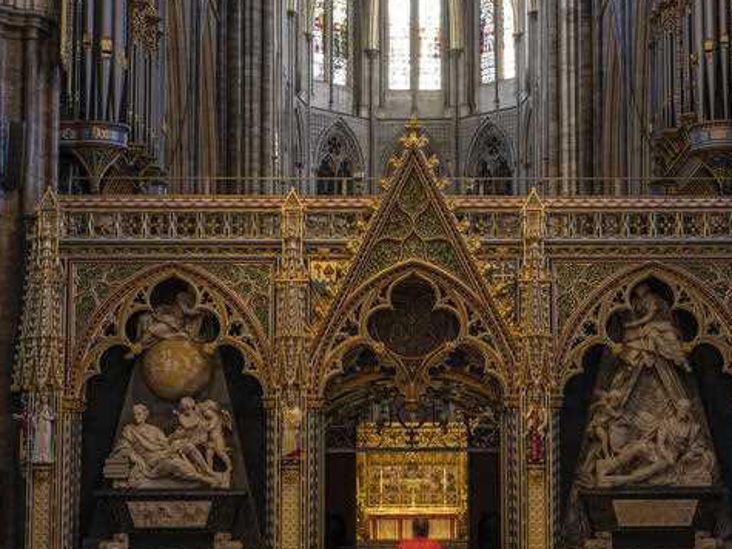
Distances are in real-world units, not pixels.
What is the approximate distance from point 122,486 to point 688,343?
775 centimetres

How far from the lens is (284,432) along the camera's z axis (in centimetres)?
2389

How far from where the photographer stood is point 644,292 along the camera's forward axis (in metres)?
24.5

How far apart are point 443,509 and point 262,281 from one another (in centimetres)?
1890

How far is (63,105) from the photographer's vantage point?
26407 millimetres

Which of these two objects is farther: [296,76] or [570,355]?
[296,76]

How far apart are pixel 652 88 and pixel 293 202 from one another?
8731 millimetres

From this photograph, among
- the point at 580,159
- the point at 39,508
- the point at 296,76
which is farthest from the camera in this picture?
the point at 296,76

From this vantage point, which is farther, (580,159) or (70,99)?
(580,159)

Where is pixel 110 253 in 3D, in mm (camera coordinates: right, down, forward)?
(-3387, -275, 24415)

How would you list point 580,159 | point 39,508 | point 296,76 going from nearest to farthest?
point 39,508, point 580,159, point 296,76

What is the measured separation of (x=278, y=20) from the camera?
53.2 metres

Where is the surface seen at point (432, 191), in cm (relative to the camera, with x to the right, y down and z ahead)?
(88, -109, 2430)

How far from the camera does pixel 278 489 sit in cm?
2388

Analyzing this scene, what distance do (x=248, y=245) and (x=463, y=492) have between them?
63.1 ft

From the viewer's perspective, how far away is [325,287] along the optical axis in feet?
79.8

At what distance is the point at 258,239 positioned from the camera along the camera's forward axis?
24.4 meters

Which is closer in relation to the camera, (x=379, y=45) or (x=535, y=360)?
(x=535, y=360)

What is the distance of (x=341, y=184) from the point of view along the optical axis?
64.7 metres

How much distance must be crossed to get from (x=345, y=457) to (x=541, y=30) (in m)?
26.1

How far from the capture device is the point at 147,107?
94.4ft

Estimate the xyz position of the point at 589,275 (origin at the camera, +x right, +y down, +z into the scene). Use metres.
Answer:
(2.98, 0.01, 24.35)

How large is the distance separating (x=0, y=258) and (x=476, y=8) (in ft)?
147
